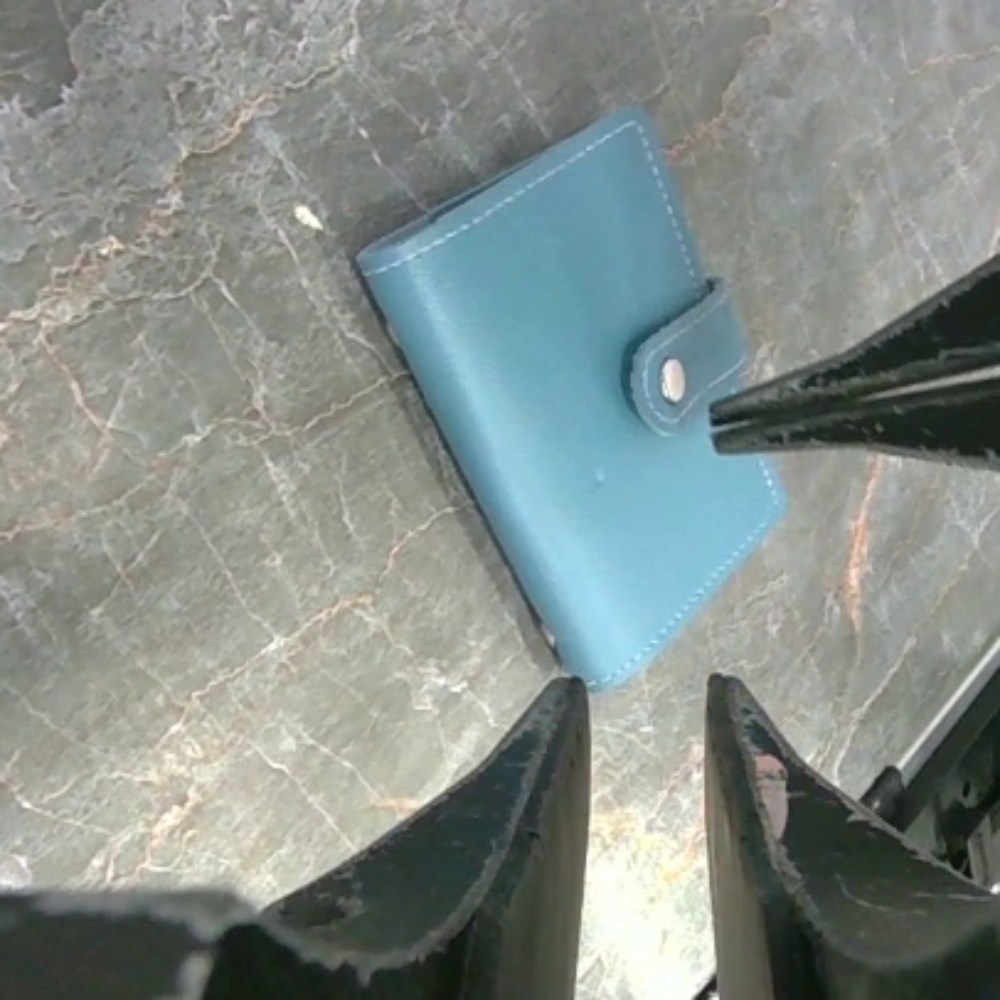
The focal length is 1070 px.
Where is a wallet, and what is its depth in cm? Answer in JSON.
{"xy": [557, 309], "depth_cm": 21.2}
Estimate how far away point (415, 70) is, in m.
0.203
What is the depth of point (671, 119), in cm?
25.5
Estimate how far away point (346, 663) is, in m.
0.206
